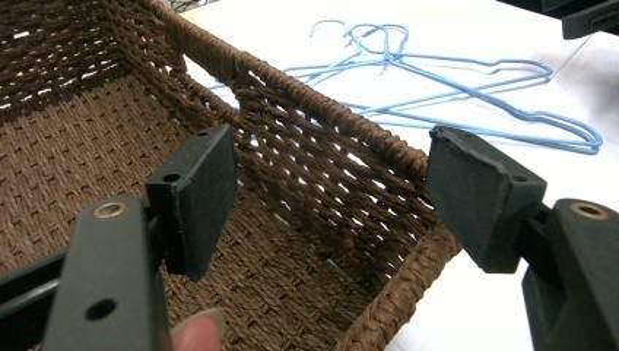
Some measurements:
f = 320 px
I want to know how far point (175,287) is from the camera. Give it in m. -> ~0.201 meters
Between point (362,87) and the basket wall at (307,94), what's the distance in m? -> ~0.216 meters
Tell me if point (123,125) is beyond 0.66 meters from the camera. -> no
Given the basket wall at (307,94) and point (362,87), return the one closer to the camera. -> the basket wall at (307,94)
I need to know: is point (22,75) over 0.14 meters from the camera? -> yes
